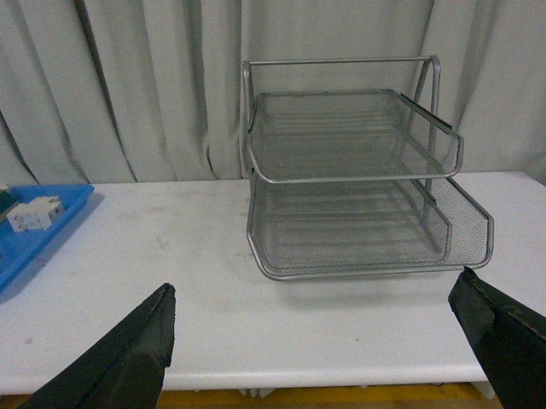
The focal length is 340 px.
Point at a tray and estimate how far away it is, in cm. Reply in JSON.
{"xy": [380, 221], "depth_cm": 59.1}
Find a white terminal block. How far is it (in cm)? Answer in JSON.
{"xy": [37, 215], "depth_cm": 57.6}
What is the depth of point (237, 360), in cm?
37.8
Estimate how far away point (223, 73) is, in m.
0.599
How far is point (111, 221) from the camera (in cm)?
61.8
